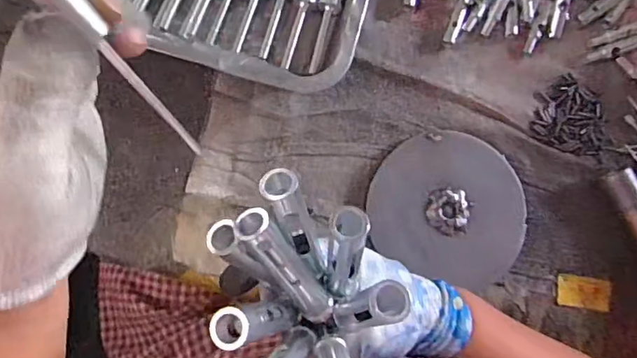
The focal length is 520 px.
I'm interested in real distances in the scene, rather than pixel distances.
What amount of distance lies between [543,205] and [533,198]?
1.0cm

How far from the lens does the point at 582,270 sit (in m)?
0.432

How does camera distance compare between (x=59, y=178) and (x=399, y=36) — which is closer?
(x=59, y=178)

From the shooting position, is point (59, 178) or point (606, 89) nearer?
point (59, 178)

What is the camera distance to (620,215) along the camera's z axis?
43.0 cm

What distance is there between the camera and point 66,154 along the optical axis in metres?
0.165

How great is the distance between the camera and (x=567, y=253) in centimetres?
43.3

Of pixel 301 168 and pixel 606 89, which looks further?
pixel 606 89

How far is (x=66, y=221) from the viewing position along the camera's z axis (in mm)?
173

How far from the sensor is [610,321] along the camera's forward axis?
431 millimetres

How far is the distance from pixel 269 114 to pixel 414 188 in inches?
5.07

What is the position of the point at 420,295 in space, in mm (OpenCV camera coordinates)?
(65, 74, 332)

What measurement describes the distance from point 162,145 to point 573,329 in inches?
14.22

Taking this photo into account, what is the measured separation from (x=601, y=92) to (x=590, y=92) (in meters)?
0.012

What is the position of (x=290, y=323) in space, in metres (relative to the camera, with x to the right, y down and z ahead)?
(-0.016, 0.083, 0.301)

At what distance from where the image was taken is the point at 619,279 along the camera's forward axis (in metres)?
0.434

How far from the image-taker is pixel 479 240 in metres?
0.418

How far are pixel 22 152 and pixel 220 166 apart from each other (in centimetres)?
25.0

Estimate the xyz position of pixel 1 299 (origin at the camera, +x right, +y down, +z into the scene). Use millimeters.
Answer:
(-113, 43, 185)

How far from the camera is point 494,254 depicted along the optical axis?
1.379 ft

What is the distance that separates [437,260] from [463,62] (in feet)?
0.555

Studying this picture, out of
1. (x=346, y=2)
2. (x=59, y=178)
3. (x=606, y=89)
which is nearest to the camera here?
(x=59, y=178)

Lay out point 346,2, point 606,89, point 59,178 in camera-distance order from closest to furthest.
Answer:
point 59,178 < point 346,2 < point 606,89
